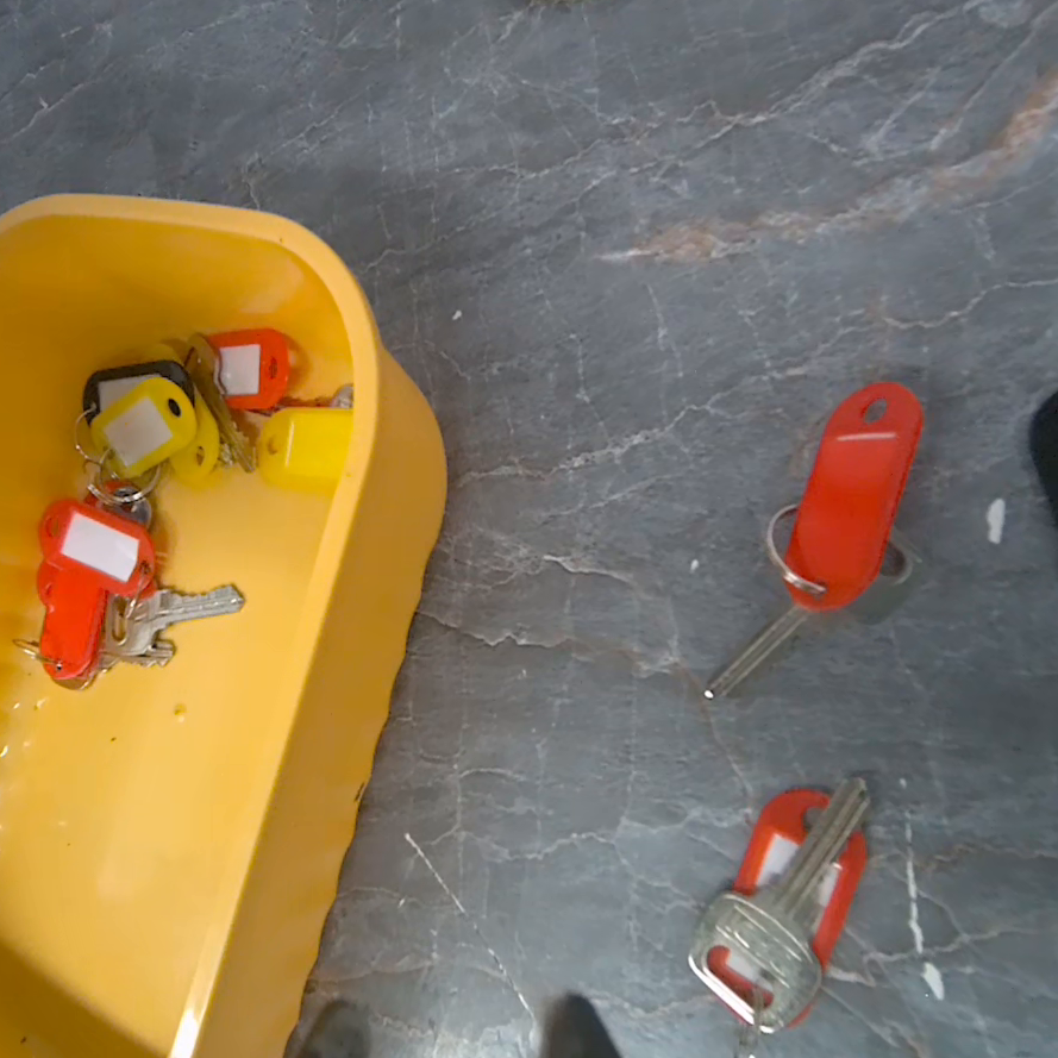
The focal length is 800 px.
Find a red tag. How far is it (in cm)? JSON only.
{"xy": [853, 493], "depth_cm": 17.1}
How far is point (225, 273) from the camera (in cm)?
21.9
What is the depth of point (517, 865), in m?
0.20
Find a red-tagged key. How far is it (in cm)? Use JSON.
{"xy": [251, 354], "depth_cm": 24.5}
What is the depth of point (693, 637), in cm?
19.2
